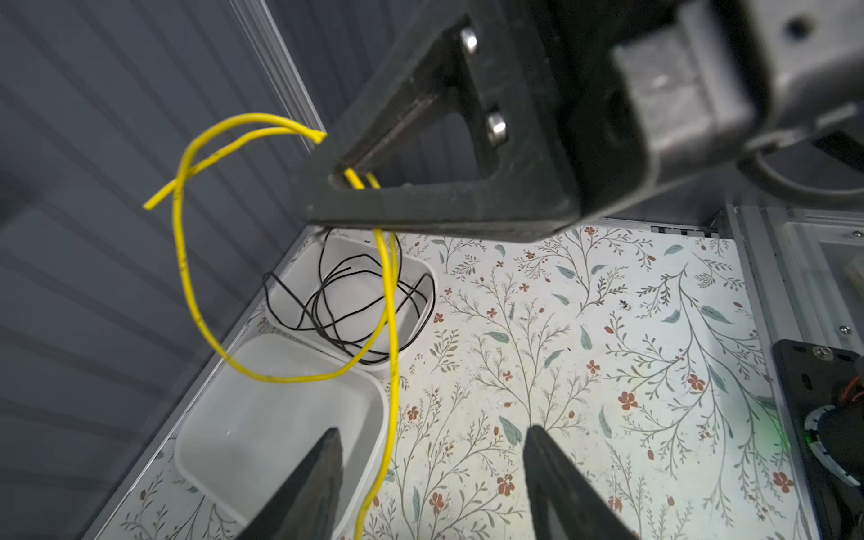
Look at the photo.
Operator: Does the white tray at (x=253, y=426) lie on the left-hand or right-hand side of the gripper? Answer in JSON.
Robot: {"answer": "left"}
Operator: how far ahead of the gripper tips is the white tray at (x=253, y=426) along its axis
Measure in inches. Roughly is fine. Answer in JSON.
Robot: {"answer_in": 9}
